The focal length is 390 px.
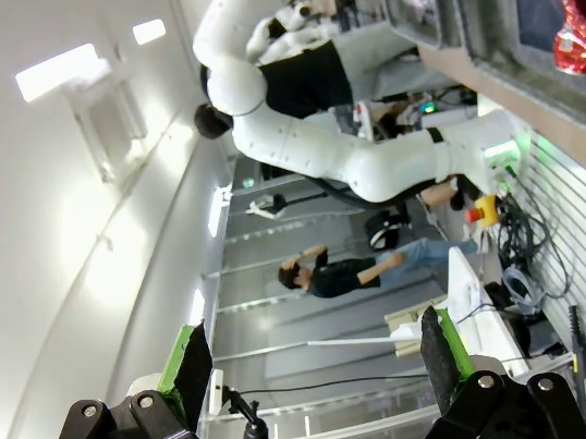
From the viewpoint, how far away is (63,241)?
6.894 feet

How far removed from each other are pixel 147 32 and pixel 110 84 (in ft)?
4.66

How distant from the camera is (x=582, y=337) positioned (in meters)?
0.63

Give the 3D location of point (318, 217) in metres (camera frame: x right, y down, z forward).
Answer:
(0.313, -0.027, 4.880)

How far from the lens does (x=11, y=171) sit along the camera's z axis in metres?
1.76

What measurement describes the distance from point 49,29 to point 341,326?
3.56 meters

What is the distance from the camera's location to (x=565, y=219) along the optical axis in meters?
0.65

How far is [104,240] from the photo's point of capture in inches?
98.02

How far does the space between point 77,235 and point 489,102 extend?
2.33 meters

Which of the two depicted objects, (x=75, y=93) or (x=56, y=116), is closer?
(x=56, y=116)

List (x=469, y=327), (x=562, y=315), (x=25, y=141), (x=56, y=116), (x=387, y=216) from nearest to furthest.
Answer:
(x=562, y=315)
(x=469, y=327)
(x=25, y=141)
(x=56, y=116)
(x=387, y=216)

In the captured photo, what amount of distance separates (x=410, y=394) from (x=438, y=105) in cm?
235.1

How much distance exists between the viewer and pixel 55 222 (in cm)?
206.3

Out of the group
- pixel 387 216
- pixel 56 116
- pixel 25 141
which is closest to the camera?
pixel 25 141

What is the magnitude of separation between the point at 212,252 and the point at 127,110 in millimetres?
1868

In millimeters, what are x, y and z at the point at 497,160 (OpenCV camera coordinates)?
(449, -131, 792)

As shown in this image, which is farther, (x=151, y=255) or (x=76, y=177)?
(x=151, y=255)

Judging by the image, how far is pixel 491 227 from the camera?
3.331 feet

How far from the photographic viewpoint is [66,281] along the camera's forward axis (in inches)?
80.62

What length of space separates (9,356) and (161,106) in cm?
310.7

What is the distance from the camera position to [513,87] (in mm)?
383

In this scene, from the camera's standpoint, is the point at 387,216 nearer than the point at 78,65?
No

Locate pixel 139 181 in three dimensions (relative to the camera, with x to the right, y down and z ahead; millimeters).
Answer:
(-1290, -322, 3180)
